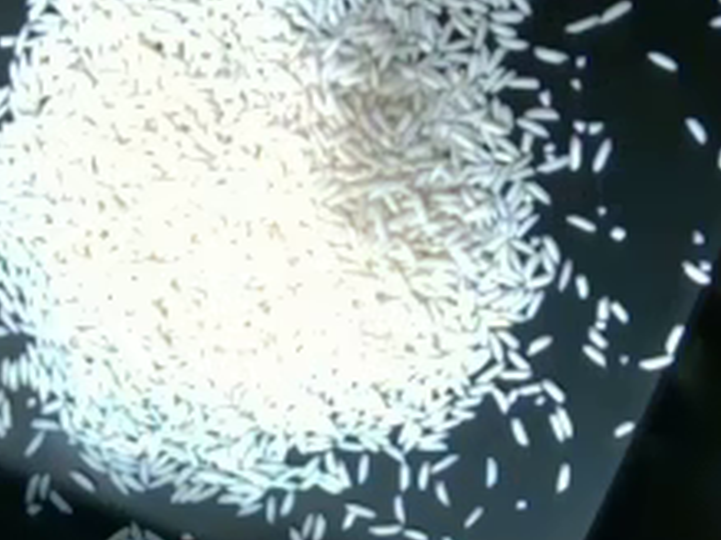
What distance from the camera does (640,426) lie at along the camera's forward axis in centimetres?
23.9

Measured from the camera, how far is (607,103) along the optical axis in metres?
0.230

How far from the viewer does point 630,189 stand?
0.232m

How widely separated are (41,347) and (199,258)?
41 millimetres

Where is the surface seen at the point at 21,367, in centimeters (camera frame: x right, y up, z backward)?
(-7.5, -2.1, -22.9)

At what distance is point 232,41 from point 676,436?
126 mm

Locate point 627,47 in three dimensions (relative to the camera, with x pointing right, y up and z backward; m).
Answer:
(0.054, 0.045, -0.229)

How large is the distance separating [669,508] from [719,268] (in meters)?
0.052

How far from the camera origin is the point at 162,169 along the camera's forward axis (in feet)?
0.731

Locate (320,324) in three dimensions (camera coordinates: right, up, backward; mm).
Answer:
(-9, -12, -229)

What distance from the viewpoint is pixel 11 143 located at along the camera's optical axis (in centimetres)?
22.3

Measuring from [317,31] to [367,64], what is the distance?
12 mm

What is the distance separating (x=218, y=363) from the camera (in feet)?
0.751

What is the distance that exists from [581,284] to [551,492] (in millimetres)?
47

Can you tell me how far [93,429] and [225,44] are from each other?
3.46 inches

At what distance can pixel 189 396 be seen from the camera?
231 mm

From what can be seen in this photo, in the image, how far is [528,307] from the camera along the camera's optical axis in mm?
234

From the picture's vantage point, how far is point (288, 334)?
229 millimetres
